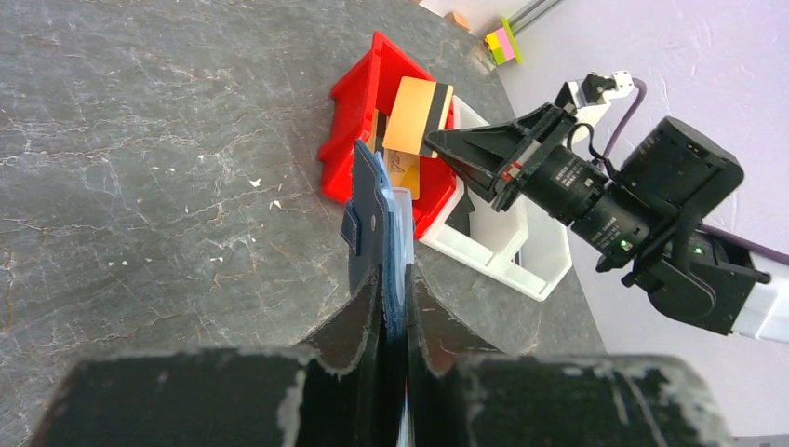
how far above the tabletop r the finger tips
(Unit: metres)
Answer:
0.187
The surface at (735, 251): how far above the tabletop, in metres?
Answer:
0.260
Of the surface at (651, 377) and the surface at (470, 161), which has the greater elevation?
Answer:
surface at (651, 377)
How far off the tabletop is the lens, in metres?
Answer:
0.291
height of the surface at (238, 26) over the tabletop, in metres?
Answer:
0.000
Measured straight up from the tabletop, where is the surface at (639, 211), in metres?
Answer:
0.216
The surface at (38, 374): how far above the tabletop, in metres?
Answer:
0.000
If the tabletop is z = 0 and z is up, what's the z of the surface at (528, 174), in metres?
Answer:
0.162
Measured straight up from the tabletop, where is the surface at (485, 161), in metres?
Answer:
0.125
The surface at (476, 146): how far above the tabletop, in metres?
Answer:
0.123
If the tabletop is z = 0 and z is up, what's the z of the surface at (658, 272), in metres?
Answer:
0.213
